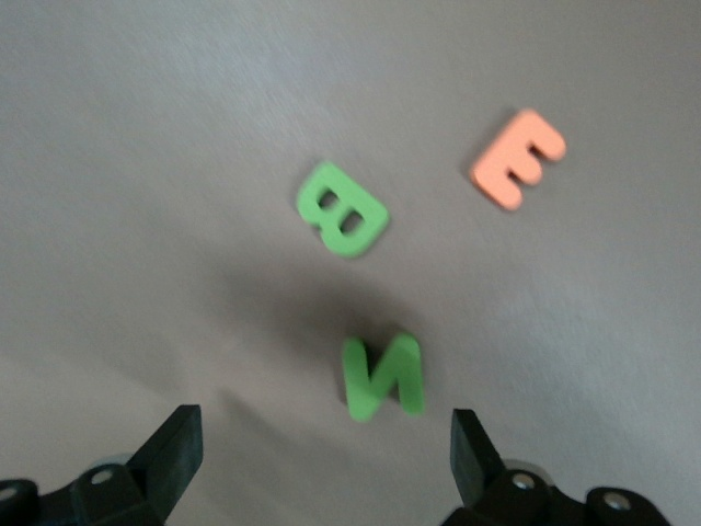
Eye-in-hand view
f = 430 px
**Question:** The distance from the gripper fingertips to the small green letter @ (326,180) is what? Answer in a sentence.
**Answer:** That's about 0.094 m.

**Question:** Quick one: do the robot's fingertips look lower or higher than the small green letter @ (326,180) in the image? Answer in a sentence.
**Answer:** The robot's fingertips are lower in the image.

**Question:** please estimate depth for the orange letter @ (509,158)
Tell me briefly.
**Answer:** Around 0.154 m.

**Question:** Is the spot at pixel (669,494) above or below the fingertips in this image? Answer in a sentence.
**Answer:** The spot at pixel (669,494) appears below the fingertips in the image.

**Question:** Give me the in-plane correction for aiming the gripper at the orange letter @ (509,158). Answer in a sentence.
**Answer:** Move 0.067 m right and 0.103 m up.

